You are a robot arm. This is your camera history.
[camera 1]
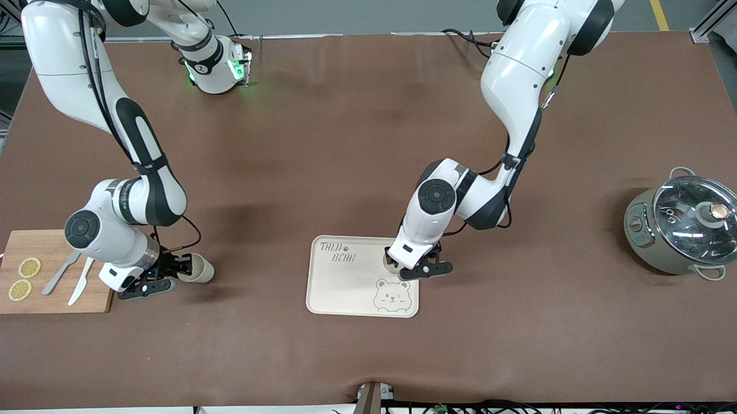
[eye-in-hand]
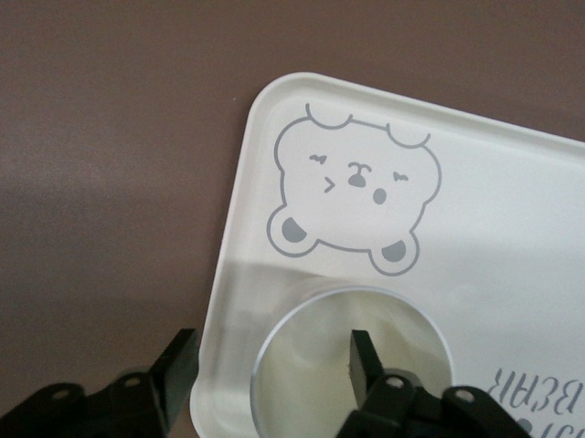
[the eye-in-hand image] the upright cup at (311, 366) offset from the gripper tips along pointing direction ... 3.9cm
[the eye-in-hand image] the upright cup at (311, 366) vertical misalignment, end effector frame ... Down 2.5cm
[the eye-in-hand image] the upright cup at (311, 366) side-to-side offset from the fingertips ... Right 1.9cm
